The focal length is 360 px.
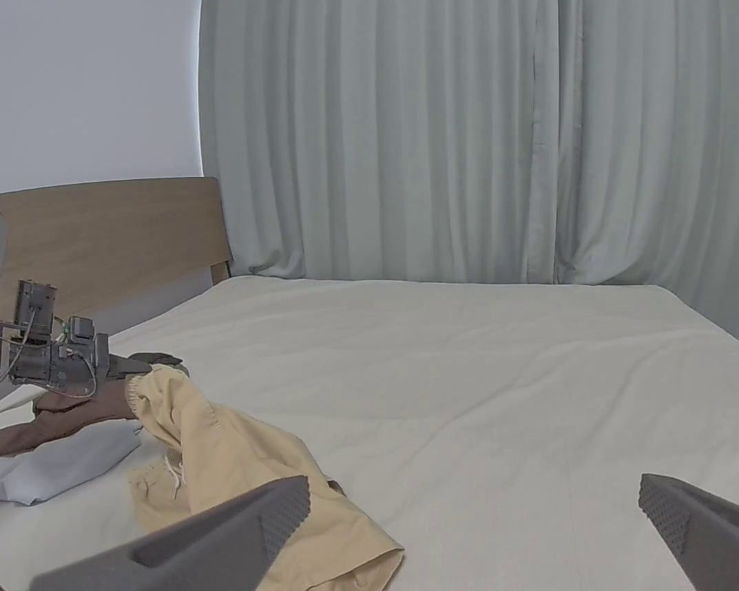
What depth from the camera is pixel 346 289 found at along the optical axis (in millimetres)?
1441

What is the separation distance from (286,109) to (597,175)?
1324 mm

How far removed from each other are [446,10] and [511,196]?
78.6 cm

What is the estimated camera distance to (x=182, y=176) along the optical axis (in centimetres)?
155.5

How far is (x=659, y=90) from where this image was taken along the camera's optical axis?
3.043 feet

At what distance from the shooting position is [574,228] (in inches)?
49.32

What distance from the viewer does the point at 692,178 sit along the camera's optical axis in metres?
0.968

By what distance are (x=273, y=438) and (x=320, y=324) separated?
0.632m

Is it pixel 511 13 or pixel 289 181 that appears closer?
pixel 511 13

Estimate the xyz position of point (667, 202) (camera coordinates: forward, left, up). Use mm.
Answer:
(1044, -1128, 382)

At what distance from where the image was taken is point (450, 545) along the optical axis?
1.124 feet

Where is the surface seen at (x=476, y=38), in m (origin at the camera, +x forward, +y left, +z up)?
(1.159, -0.356, 1.000)

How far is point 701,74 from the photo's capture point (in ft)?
2.759

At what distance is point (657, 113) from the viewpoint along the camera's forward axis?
3.142ft

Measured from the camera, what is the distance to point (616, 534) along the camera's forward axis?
0.289 meters

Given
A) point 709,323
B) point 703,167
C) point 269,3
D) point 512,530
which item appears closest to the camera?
point 512,530

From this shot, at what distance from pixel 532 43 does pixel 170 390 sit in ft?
4.943

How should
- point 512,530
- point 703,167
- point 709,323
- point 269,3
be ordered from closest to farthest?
point 512,530
point 709,323
point 703,167
point 269,3

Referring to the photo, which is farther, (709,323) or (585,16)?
(585,16)

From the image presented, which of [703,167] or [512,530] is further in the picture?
[703,167]

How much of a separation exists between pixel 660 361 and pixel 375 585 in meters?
0.748

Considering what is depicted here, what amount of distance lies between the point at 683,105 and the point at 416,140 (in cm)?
108.4

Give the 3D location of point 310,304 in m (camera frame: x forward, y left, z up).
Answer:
(1.266, 0.203, -0.032)
